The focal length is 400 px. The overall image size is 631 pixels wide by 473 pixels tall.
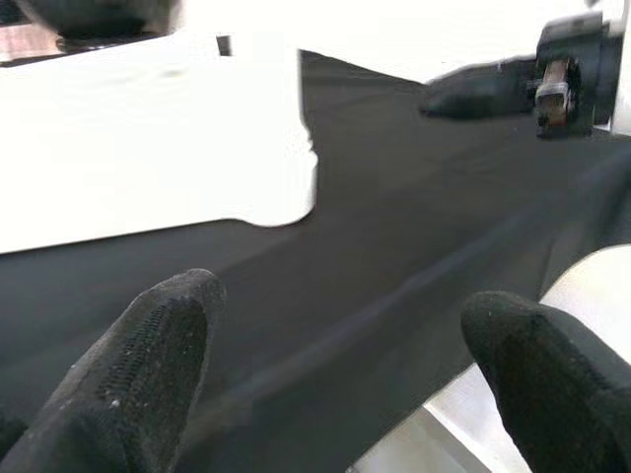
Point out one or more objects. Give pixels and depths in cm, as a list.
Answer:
- corner socket [276, 196]: 26.4 cm

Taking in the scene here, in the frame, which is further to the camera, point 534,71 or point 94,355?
point 534,71

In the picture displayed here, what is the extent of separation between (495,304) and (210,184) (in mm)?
206

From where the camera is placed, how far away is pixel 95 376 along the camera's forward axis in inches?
2.41

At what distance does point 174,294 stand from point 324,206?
0.210 metres

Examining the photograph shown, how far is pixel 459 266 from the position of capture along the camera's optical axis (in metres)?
0.238

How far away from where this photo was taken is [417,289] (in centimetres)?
22.1

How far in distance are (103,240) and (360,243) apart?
164 mm

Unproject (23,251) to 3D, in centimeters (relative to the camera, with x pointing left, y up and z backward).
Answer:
(18.2, -0.6, -24.7)

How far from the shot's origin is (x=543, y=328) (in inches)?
2.96

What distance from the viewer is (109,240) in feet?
0.836

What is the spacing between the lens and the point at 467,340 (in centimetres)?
10.3

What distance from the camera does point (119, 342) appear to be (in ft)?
0.221

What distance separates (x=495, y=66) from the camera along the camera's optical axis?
0.252m

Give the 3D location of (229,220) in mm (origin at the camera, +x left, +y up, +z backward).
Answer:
(60, 14, -272)

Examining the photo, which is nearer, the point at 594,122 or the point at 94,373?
the point at 94,373

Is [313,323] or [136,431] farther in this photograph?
[313,323]

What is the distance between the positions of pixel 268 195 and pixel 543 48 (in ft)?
0.600
